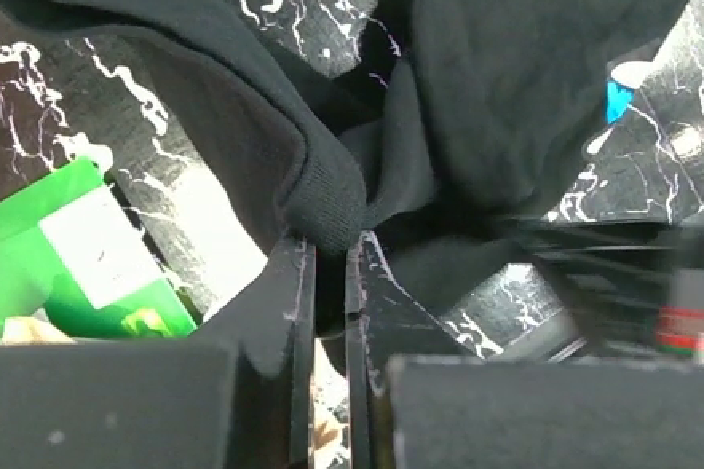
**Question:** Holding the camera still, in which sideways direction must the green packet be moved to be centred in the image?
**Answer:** right

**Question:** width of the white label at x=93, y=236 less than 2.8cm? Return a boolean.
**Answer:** false

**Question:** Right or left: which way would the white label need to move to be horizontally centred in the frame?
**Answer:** right

